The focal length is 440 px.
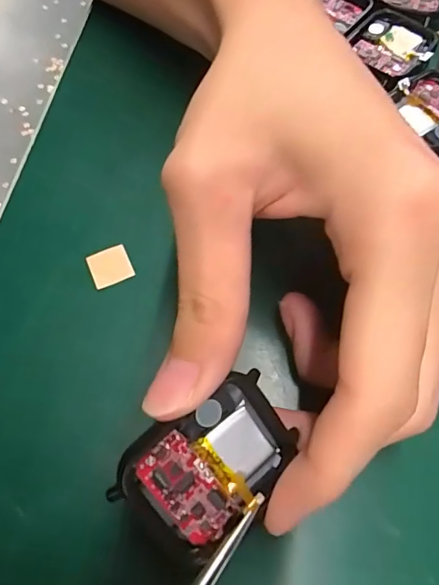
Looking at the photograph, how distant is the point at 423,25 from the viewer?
8.35 inches

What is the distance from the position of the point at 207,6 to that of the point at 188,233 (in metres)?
0.094

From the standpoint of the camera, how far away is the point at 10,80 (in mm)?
1247

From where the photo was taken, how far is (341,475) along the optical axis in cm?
11.0

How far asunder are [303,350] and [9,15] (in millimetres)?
1637

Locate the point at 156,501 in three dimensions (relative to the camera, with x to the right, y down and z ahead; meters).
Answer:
(-0.016, 0.054, 0.117)

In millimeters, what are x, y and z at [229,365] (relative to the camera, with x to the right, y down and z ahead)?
(3, 19, 114)

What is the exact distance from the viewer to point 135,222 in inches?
7.16

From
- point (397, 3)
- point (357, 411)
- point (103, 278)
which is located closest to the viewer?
point (357, 411)

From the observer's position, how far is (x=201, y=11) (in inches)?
6.28

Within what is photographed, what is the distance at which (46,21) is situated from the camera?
133.8 centimetres

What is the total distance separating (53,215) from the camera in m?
0.181

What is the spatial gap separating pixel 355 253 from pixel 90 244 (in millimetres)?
113

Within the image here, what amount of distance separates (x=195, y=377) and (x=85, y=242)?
90 millimetres

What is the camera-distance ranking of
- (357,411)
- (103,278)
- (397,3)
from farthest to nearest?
(397,3)
(103,278)
(357,411)

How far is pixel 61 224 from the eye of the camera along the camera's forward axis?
0.180 meters

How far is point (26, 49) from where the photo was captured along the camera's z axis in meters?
1.289

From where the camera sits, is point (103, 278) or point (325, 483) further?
point (103, 278)

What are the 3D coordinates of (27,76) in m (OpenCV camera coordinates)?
(-0.543, -0.616, 1.243)

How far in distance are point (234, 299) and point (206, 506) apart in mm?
56

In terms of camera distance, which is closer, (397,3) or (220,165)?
(220,165)

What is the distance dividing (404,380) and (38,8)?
5.410 feet

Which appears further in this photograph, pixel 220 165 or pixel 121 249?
pixel 121 249
